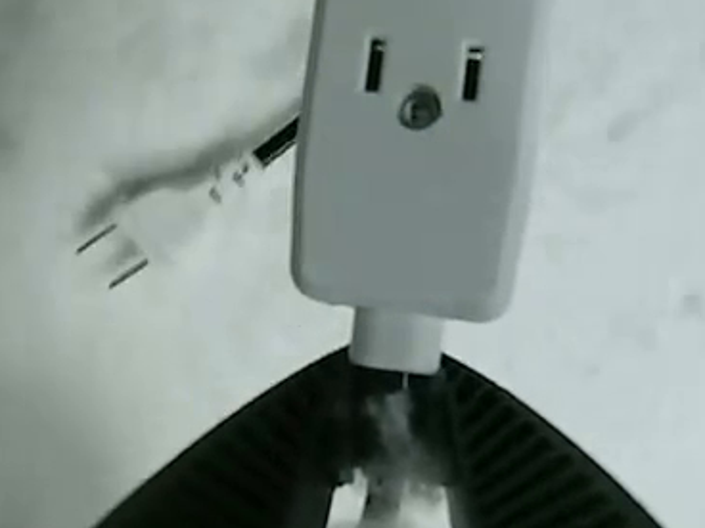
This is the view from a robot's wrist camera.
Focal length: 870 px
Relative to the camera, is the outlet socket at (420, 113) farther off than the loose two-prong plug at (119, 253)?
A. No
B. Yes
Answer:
A
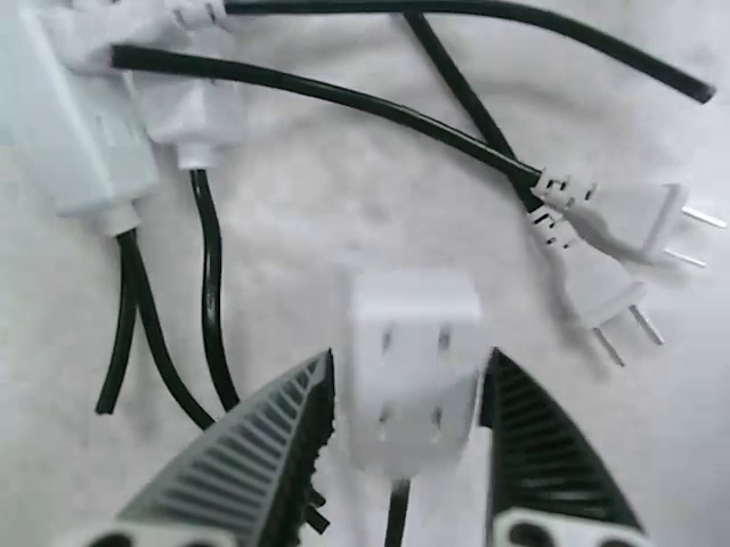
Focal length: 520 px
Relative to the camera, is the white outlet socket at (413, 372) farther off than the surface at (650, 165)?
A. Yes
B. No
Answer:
B
